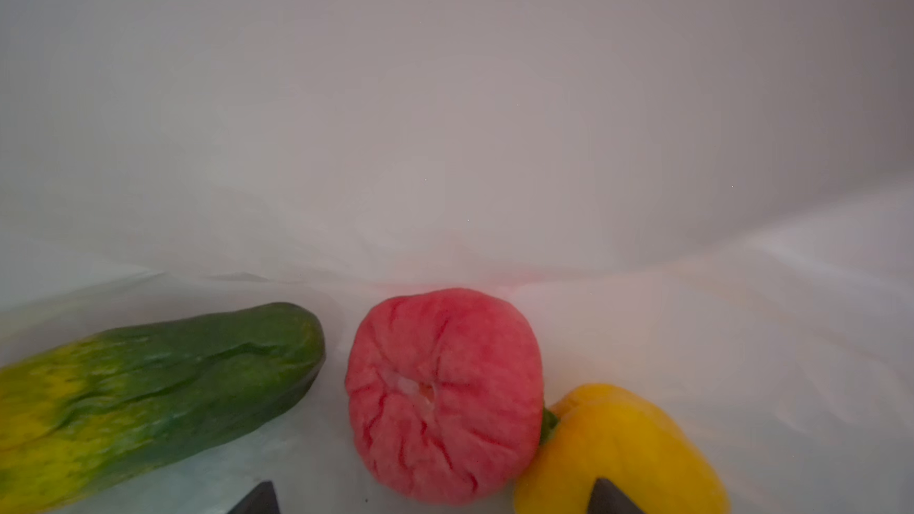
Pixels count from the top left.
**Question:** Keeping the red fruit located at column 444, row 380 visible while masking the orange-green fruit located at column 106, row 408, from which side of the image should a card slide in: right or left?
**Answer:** Left.

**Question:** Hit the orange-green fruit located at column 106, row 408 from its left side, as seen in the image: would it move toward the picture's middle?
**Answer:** Yes.

